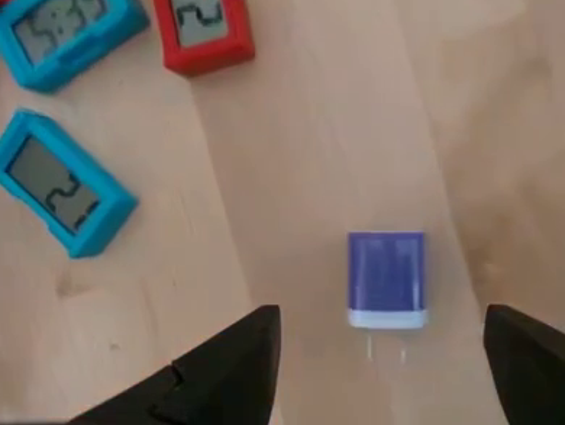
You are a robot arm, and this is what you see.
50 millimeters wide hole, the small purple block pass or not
Yes
